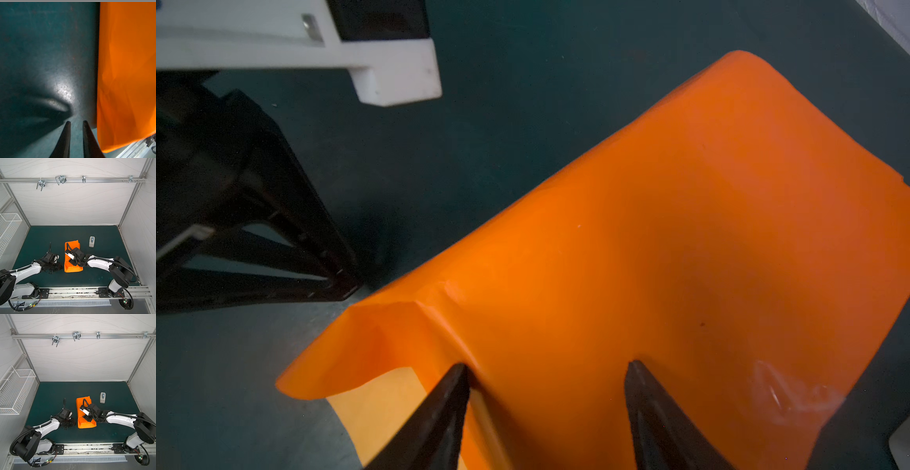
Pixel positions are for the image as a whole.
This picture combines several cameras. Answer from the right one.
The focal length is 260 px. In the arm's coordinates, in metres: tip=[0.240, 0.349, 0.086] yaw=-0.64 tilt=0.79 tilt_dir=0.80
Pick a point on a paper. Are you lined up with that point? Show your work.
Paper: at (687, 203)
Spot straight below the gripper: (535, 380)
Offset right in the picture ~ 0.072 m
Offset up in the picture ~ 0.070 m
Picture right, in the arm's axes = (cos(yaw), sin(yaw)) = (cos(-0.64), sin(-0.64)) = (0.802, -0.597)
Picture up, in the arm's axes = (-sin(yaw), cos(yaw)) = (0.597, 0.802)
Move = offset right * picture right + offset up * picture up = 0.072 * (0.802, -0.597) + 0.070 * (0.597, 0.802) = (0.100, 0.013) m
Goal = tip + move = (0.240, 0.349) + (0.100, 0.013) = (0.340, 0.362) m
Distance to move = sqrt(0.100**2 + 0.013**2) = 0.101 m
Lined up (within 0.02 m)? 0.101 >= 0.02, so no
